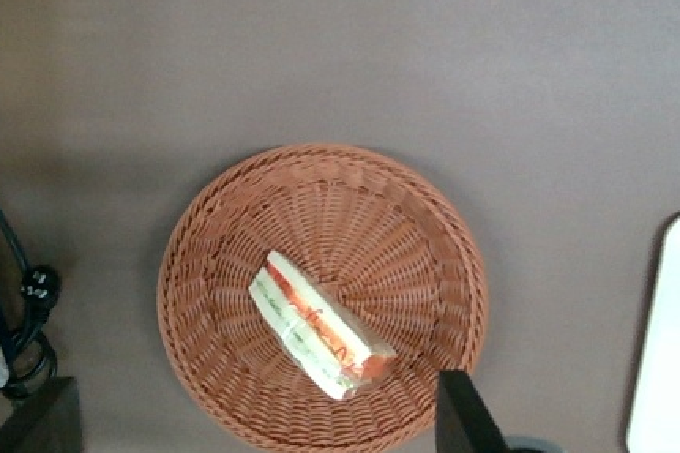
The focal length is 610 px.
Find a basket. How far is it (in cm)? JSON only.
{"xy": [224, 251], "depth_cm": 58.1}
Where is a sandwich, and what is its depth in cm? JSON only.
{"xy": [321, 327], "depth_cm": 49.6}
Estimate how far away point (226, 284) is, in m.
0.59
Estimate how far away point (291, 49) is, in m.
0.56
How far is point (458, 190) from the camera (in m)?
0.57
